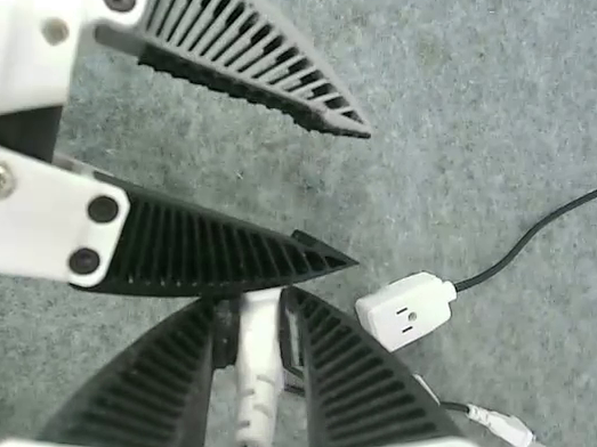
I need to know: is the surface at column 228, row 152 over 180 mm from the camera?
yep

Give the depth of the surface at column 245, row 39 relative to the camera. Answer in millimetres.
123 mm

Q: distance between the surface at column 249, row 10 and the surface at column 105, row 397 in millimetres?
90 mm

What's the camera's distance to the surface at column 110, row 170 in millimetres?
261 mm

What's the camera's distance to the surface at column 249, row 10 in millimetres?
123 mm

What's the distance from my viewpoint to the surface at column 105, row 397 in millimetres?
87 mm

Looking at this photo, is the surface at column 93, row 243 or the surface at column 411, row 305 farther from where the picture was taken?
the surface at column 411, row 305

